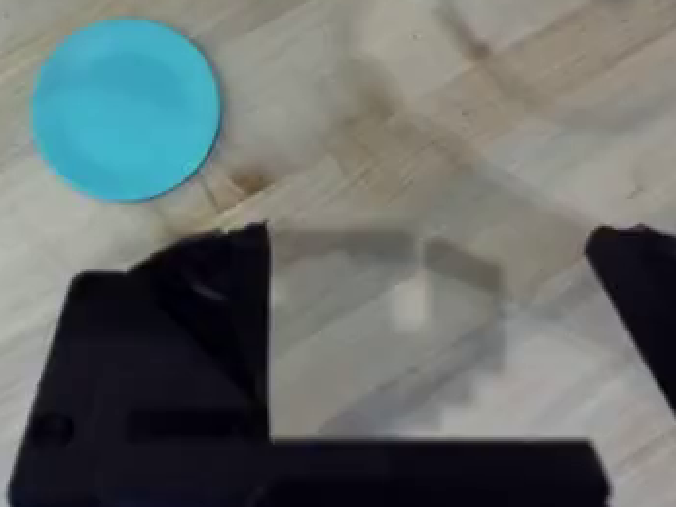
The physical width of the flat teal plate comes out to 11.7 centimetres.
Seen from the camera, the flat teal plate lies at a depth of 43.7 centimetres.
